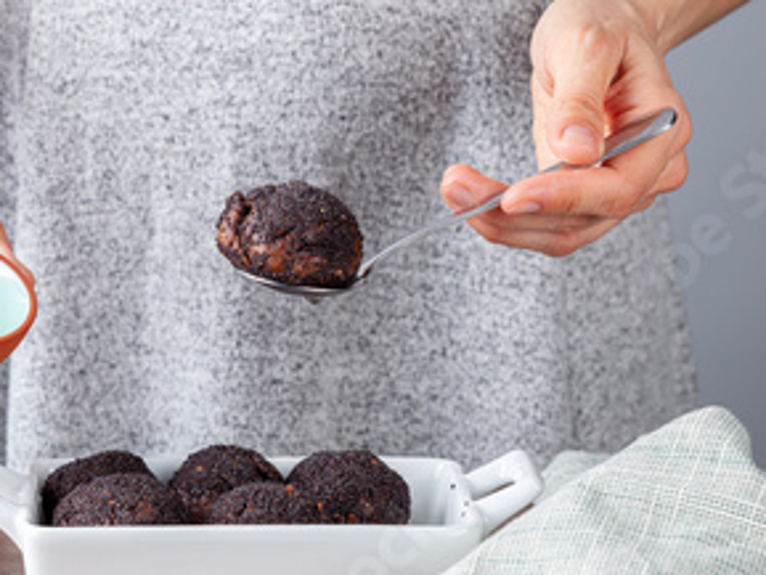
[request] Please compute the straight-line distance between the white ceramic baking dish at pixel x=250, y=547 and the metal spoon at pixel x=489, y=205.
[reply] roughly 0.23 m
[request] Next: the poppy seed covered cake ball at pixel x=292, y=234 or the white ceramic baking dish at pixel x=250, y=547, which is closer to the camera?
[reply] the white ceramic baking dish
[request] What's the z-distance of the metal spoon at pixel x=489, y=205 from the camera?
[reply] roughly 1.04 m
